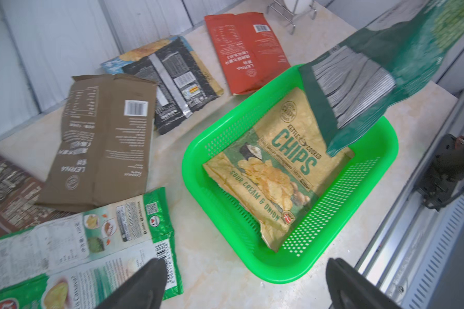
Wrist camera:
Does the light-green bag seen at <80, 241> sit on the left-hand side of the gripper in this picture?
Yes
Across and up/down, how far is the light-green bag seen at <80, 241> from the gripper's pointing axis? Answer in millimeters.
To center the light-green bag seen at <80, 241> on the tool axis, the gripper moves 270 mm to the left and 156 mm down.
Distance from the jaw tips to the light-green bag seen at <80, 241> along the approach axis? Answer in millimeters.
The light-green bag seen at <80, 241> is 143 mm ahead.
